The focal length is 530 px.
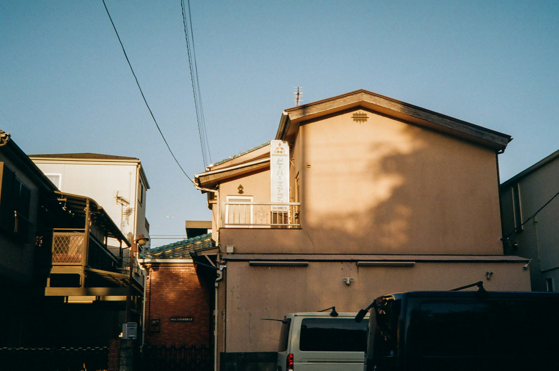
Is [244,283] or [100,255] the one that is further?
[100,255]

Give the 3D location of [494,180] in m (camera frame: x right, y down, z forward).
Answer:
(5.98, -0.13, 14.69)

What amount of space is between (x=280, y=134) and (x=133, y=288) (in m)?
12.7

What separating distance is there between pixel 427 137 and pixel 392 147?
1.05 m

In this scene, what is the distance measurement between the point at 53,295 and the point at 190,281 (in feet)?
14.8

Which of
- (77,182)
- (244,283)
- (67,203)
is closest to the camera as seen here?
(244,283)

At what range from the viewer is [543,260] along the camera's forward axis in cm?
1454

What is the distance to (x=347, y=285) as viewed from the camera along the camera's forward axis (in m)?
13.5

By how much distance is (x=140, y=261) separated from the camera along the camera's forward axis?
18328 mm

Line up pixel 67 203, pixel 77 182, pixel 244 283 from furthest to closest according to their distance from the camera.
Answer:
pixel 77 182 > pixel 67 203 > pixel 244 283

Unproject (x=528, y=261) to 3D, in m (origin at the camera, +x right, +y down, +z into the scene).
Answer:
(6.46, 1.97, 13.71)

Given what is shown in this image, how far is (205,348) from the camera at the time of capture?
14.6m

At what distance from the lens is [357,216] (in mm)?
14305

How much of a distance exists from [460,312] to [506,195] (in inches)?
440

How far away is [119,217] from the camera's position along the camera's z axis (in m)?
31.2

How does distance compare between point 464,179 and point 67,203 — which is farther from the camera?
point 67,203

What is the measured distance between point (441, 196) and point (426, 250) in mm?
1547

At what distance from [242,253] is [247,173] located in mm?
5521

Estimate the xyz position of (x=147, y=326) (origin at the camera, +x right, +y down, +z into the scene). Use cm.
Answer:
(-450, 480, 1805)

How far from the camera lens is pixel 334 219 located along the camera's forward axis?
14273mm

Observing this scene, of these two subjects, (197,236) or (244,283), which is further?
(197,236)

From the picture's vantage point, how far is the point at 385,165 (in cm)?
1464

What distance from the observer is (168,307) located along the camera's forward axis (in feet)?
60.2
